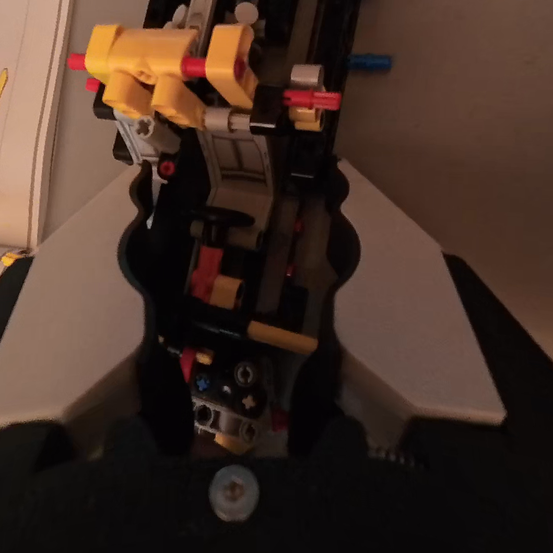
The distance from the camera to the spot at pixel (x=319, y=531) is 53 millimetres.
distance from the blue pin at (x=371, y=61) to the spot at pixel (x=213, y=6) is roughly 59 millimetres
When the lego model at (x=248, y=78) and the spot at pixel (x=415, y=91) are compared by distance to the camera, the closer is the lego model at (x=248, y=78).
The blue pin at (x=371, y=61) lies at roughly 142 millimetres from the camera.
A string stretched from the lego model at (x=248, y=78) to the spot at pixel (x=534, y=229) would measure 98 millimetres.
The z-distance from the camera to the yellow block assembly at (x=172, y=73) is 100 millimetres.
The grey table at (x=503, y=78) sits 136 millimetres from the camera.
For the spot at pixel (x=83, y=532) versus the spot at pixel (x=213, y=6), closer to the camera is the spot at pixel (x=83, y=532).
